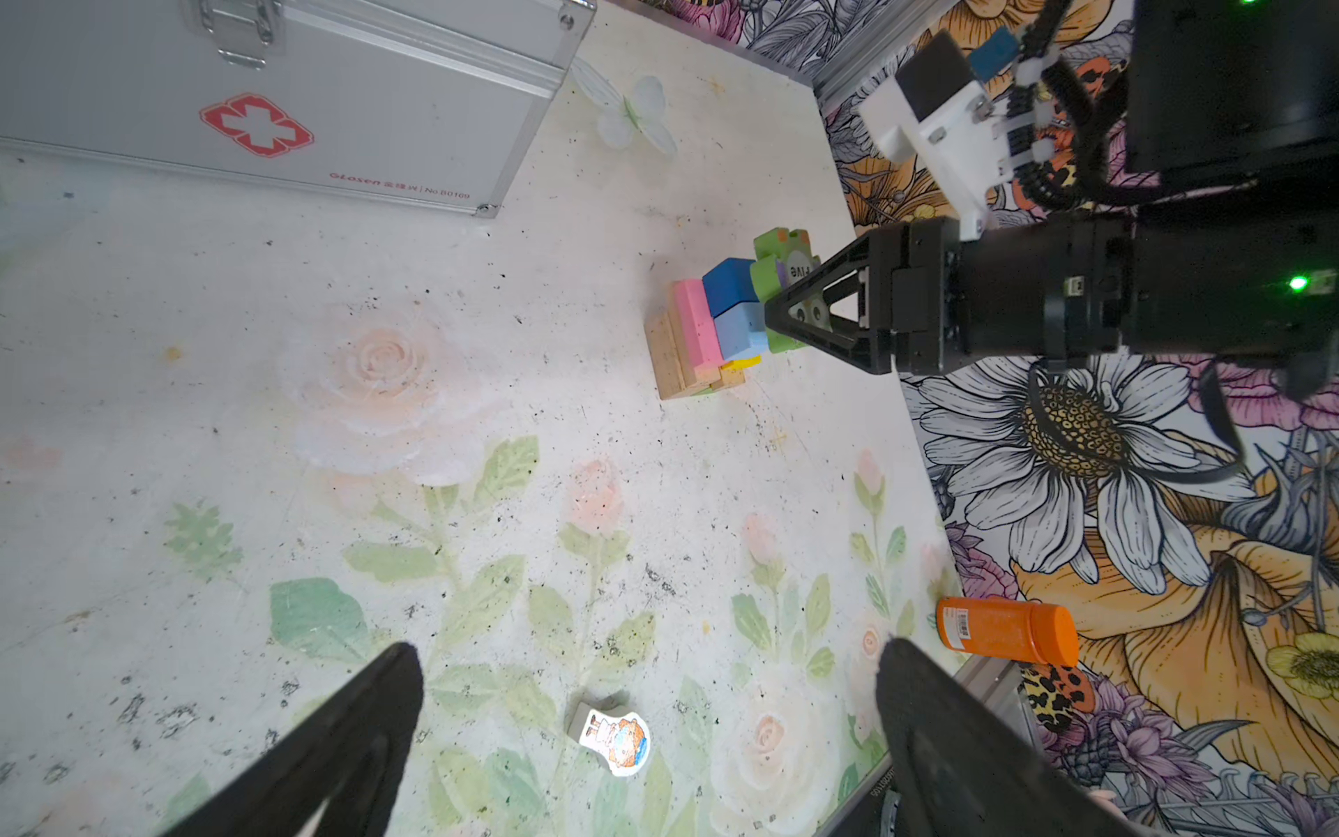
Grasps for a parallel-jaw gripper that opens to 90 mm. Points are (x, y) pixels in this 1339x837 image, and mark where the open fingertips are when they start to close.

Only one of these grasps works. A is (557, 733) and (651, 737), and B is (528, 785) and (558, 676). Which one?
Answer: A

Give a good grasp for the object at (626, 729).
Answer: [[596, 789], [616, 686]]

